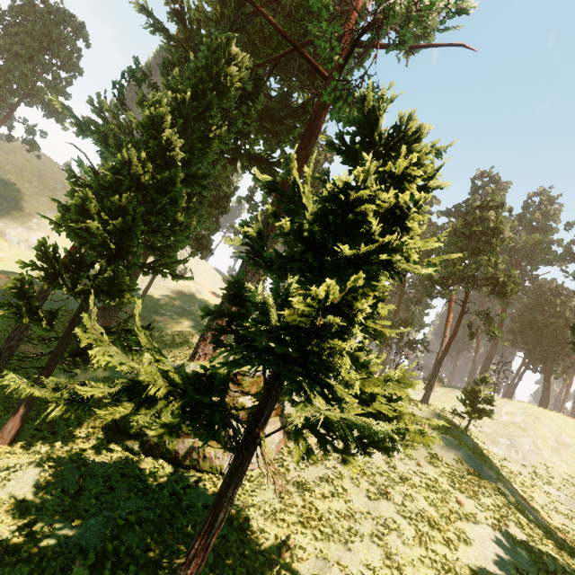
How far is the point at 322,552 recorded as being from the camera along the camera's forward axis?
1064 centimetres

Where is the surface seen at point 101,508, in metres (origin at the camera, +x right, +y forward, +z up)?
(-7.26, 11.26, -8.64)

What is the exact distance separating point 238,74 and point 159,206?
389 inches

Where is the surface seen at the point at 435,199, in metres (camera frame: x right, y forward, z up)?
(28.02, 54.50, 16.61)

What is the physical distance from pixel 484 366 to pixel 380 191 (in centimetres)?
5469

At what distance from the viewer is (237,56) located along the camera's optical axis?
16.8 m

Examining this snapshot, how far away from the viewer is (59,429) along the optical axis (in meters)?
16.0

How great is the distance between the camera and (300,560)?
10.1 m

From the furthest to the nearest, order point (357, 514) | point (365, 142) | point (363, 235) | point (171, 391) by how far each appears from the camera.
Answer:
point (357, 514) → point (365, 142) → point (171, 391) → point (363, 235)

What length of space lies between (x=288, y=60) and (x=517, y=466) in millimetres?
44400

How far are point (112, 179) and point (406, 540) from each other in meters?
20.0

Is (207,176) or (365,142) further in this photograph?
(207,176)

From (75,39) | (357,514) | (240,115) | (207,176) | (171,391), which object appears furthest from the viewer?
(75,39)

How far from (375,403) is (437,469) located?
12.7 metres

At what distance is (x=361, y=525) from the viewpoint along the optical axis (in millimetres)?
12031

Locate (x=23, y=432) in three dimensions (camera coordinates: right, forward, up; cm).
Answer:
(-1388, 1513, -764)

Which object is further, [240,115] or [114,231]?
[240,115]

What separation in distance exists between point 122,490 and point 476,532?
52.3 ft

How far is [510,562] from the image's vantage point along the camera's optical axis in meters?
12.1

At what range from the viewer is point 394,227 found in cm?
680

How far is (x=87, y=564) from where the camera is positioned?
8414mm

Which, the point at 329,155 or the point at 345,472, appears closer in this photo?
the point at 345,472

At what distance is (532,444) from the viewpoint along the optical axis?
93.6 ft
